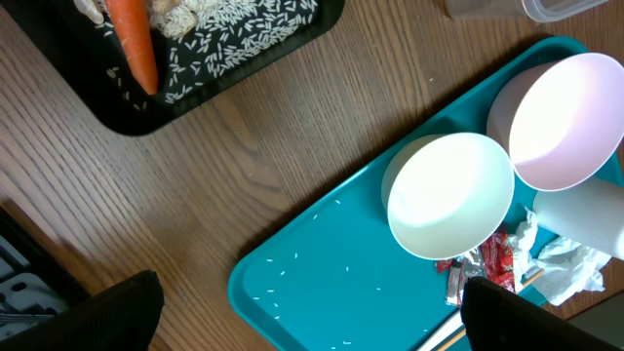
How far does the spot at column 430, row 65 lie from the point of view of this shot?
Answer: 279 millimeters
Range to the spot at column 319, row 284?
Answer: 332 millimeters
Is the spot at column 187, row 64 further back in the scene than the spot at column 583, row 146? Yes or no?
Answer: No
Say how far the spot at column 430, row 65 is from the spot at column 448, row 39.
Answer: 26 millimeters
